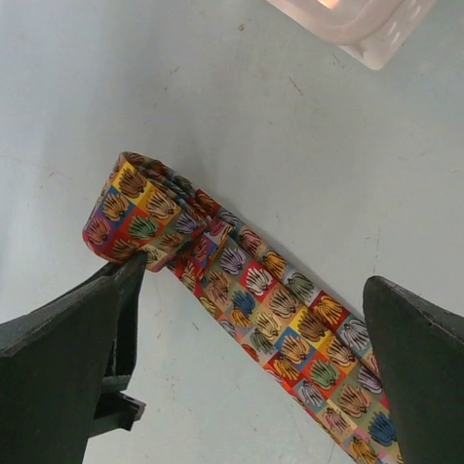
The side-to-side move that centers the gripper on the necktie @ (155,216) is 5.2 centimetres left.
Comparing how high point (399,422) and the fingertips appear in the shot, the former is lower.
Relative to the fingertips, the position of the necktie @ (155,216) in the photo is higher.
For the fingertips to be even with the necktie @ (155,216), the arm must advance 9.4 centimetres.
